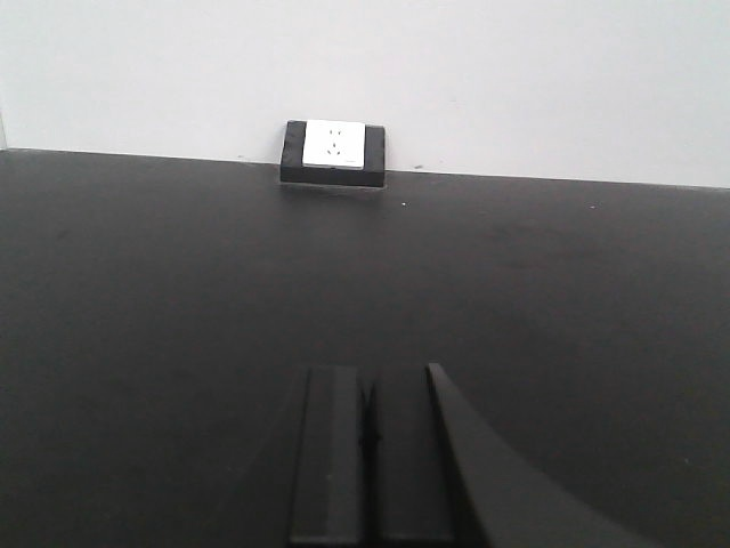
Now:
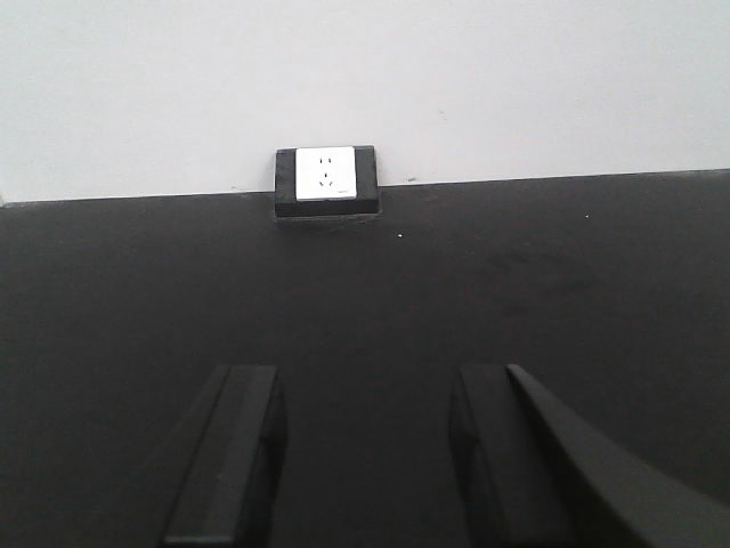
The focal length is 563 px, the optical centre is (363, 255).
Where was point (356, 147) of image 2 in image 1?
[367, 125]
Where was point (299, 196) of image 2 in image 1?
[306, 162]
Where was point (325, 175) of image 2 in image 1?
[334, 145]
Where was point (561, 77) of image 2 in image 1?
[572, 76]
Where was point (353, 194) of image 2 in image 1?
[360, 165]
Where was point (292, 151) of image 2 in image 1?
[302, 122]
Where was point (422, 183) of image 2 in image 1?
[428, 171]
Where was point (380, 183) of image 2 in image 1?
[387, 164]
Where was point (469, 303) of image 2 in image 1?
[472, 257]
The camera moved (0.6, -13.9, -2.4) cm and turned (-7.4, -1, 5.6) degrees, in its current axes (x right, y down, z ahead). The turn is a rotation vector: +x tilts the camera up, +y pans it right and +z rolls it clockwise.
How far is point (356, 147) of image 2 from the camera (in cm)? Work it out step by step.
Match in image 1: (367, 125)
Lens distortion: small
With the camera's turn undone = (367, 125) rotated by (7.4, 1, -5.6) degrees = (360, 45)
Shift in y = 45 - 147 = -102 px
Pixels from centre = 45 - 255 = -210 px
Depth = (focal length * move down - pixels from centre * move ahead) / shift = (563 * (-13.9) - (-210) * (-2.4)) / (-102) = (-7825.7 - 504) / (-102) = -8329.7 / (-102) = 81.7 cm
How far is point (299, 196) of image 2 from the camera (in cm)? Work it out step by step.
Match in image 1: (306, 162)
Lens distortion: small
With the camera's turn undone = (306, 162) rotated by (7.4, 1, -5.6) degrees = (302, 91)
Shift in y = 91 - 196 = -105 px
Pixels from centre = 91 - 255 = -164 px
Depth = (focal length * move down - pixels from centre * move ahead) / shift = (563 * (-13.9) - (-164) * (-2.4)) / (-105) = (-7825.7 - 393.6) / (-105) = -8219.3 / (-105) = 78.3 cm
